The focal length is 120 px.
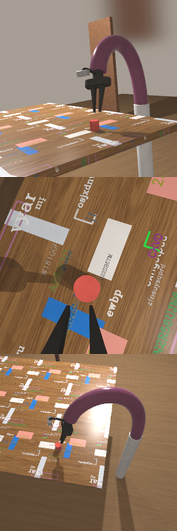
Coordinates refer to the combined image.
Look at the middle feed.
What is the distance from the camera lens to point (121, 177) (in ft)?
0.79

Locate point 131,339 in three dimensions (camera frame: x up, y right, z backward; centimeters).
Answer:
(-12.4, 7.2, -20.6)

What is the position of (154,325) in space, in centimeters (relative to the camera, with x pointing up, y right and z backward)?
(-9.9, 10.9, -20.4)

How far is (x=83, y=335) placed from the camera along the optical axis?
0.21 metres

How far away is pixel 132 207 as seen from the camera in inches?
9.14

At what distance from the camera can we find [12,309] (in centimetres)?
23.6

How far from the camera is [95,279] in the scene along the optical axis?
18.3cm

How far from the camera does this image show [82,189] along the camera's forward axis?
248 millimetres

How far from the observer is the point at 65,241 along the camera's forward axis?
239 millimetres

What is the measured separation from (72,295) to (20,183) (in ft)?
4.01

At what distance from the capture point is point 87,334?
0.704 feet

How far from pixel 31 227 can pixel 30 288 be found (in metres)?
0.12

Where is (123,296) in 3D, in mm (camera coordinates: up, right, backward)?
(-55, 62, -215)

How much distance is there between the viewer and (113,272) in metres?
0.22

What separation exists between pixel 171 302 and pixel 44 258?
9.43 inches
